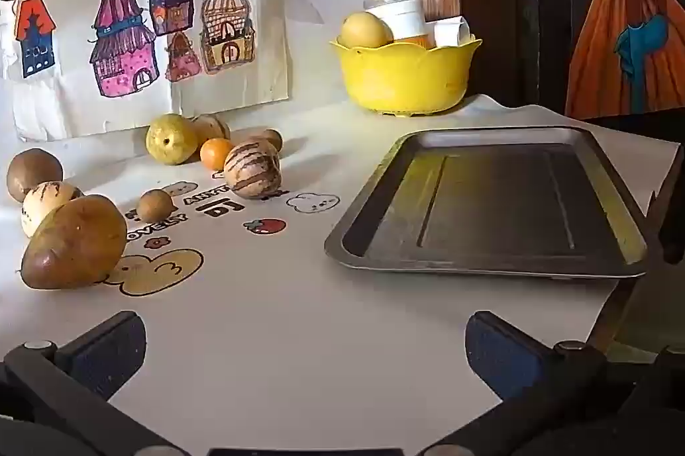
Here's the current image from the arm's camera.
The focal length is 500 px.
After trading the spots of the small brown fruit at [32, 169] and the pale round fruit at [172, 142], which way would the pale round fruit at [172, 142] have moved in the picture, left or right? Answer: left
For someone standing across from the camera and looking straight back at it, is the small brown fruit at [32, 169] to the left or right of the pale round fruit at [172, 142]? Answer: right
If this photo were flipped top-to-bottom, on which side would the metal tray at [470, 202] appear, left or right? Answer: right
